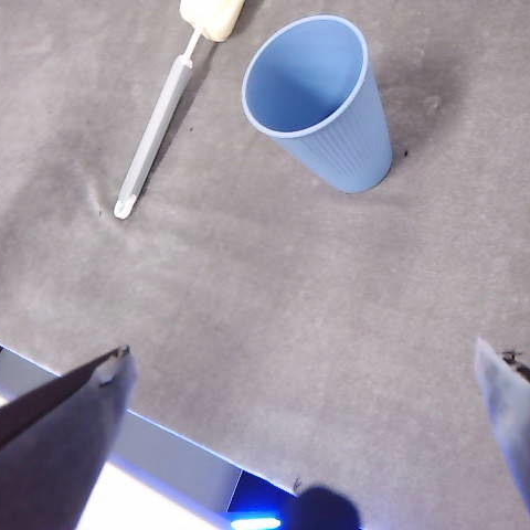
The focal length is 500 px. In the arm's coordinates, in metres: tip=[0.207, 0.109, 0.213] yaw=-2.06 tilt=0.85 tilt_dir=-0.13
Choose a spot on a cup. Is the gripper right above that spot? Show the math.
Cup: pixel (309, 88)
Going straight down, the gripper lands at: (431, 430)
Error right in the picture ≈ -0.054 m
Error up in the picture ≈ 0.227 m
Picture right, in the arm's axes = (cos(yaw), sin(yaw)) = (cos(-2.06), sin(-2.06)) = (-0.470, -0.883)
Picture up, in the arm's axes = (-sin(yaw), cos(yaw)) = (0.883, -0.470)
Move = error right × picture right + error up × picture up = -0.054 × (-0.470, -0.883) + 0.227 × (0.883, -0.470) = (0.226, -0.059) m
Target = tip + move = (0.207, 0.109) + (0.226, -0.059) = (0.433, 0.050) m
Length of the move = √(0.226² + (-0.059)²) = 0.234 m
Lined up (within 0.02 m)? 0.234 ≥ 0.02, so no
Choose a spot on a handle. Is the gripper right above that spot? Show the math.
Handle: pixel (180, 74)
Going straight down, the gripper lands at: (431, 430)
Error right in the picture ≈ -0.201 m
Error up in the picture ≈ 0.325 m
Picture right, in the arm's axes = (cos(yaw), sin(yaw)) = (cos(-2.06), sin(-2.06)) = (-0.470, -0.883)
Picture up, in the arm's axes = (-sin(yaw), cos(yaw)) = (0.883, -0.470)
Move = error right × picture right + error up × picture up = -0.201 × (-0.470, -0.883) + 0.325 × (0.883, -0.470) = (0.381, 0.025) m
Target = tip + move = (0.207, 0.109) + (0.381, 0.025) = (0.588, 0.134) m
Length of the move = √(0.381² + 0.025²) = 0.382 m
Lined up (within 0.02 m)? 0.382 ≥ 0.02, so no
